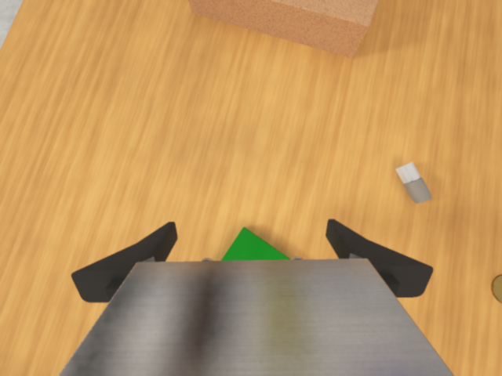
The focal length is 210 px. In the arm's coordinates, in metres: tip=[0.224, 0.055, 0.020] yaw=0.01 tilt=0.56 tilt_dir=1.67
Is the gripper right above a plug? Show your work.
Plug: pixel (413, 183)
Going straight down, the gripper lands at: (255, 225)
Offset right in the image ~ 0.135 m
Offset up in the image ~ 0.034 m
Image right, in the arm's axes = (cos(yaw), sin(yaw)) = (cos(0.01), sin(0.01)) = (1.000, 0.010)
Image up, in the arm's axes = (-sin(yaw), cos(yaw)) = (-0.010, 1.000)
Move = offset right * image right + offset up * image up = 0.135 * (1.000, 0.010) + 0.034 * (-0.010, 1.000) = (0.135, 0.035) m
Target = tip + move = (0.224, 0.055) + (0.135, 0.035) = (0.359, 0.090) m
Length of the move = sqrt(0.135**2 + 0.035**2) = 0.139 m
Lined up (within 0.02 m)? 0.139 >= 0.02, so no
